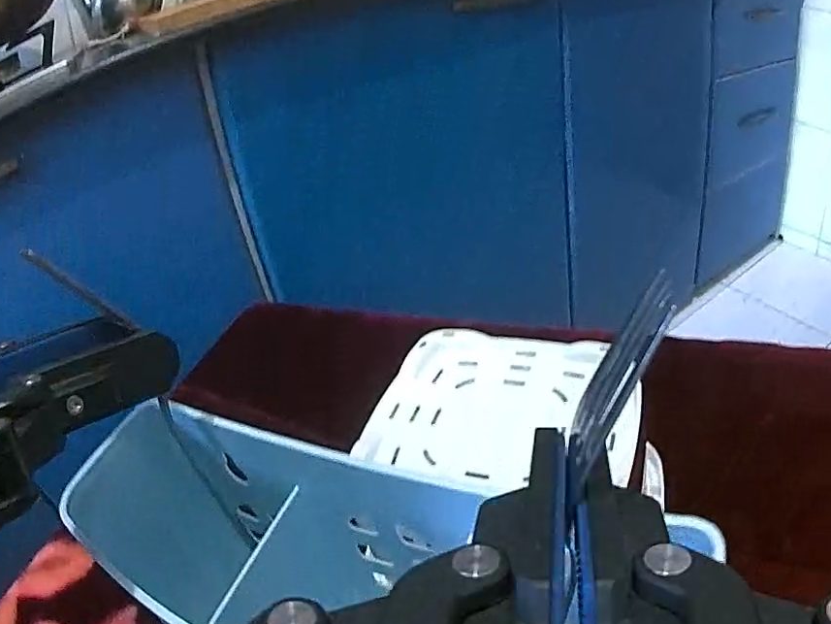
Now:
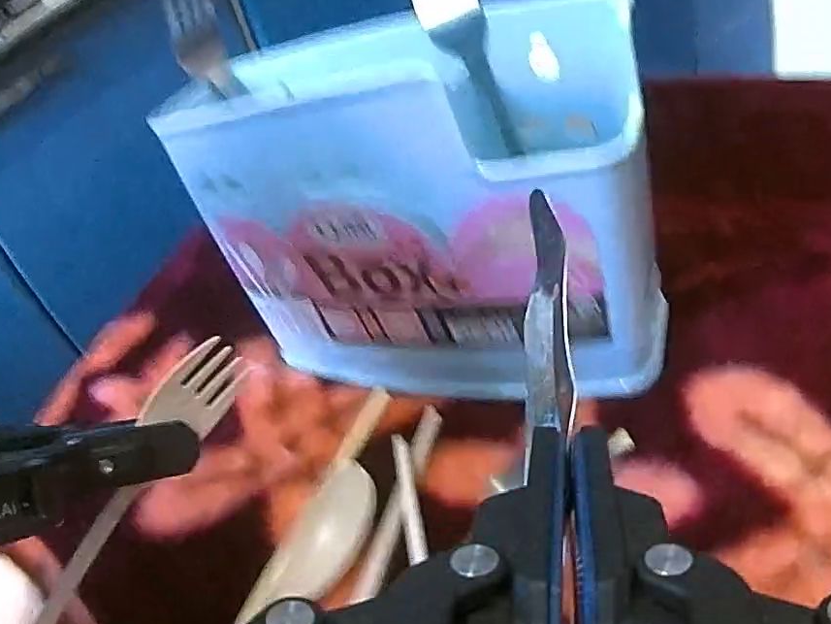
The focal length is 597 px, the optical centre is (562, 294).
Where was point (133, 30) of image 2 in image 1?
[104, 132]
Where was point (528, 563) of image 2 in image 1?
on the gripper
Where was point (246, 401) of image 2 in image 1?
out of view
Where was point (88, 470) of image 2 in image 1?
moved
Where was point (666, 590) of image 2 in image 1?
on the gripper
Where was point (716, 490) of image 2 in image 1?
out of view
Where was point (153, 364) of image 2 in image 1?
[95, 617]
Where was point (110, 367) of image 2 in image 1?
[49, 594]
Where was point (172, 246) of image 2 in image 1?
hidden
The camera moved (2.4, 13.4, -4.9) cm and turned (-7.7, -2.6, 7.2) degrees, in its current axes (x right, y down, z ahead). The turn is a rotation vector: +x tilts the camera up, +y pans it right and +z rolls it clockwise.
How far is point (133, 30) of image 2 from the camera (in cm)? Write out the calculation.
Same point in image 1: (104, 132)
Lens distortion: too large to triangulate
Depth by eye ≈ 47.3 cm
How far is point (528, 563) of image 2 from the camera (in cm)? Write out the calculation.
Same point in image 1: it moves with the camera, so can't triangulate
Depth by eye ≈ 8.3 cm
